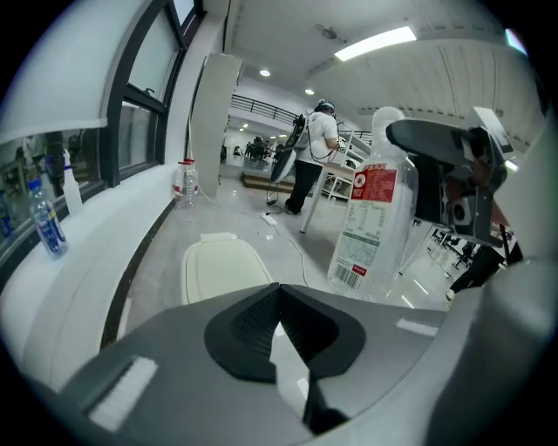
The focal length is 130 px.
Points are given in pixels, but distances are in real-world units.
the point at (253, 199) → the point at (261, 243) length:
1.03 m
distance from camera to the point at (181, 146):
1.26 m
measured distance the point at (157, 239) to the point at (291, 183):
2.94 m
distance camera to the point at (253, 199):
1.96 m
